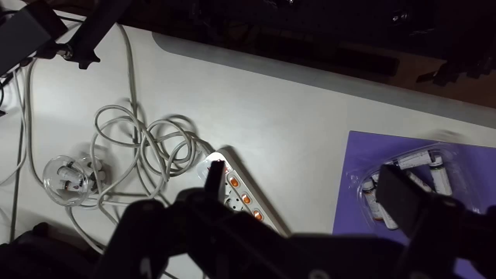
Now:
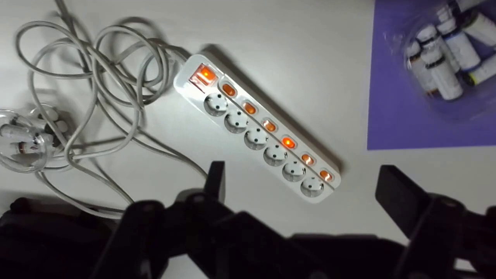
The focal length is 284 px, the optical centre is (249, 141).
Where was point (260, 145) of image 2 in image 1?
hidden
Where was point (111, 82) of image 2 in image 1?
[151, 154]
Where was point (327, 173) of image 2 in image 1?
hidden
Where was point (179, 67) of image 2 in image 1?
[202, 156]
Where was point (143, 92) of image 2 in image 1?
[171, 166]
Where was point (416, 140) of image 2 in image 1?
hidden
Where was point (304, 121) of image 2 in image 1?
[285, 217]
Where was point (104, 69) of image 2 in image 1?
[148, 144]
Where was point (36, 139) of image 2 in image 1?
[83, 182]
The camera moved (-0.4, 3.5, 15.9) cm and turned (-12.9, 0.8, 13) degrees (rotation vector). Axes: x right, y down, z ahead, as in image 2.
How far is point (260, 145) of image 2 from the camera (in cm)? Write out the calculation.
Same point in image 1: hidden, so can't triangulate
Depth ≈ 47.1 cm
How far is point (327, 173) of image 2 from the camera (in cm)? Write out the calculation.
Same point in image 1: hidden, so can't triangulate
Depth ≈ 46.6 cm
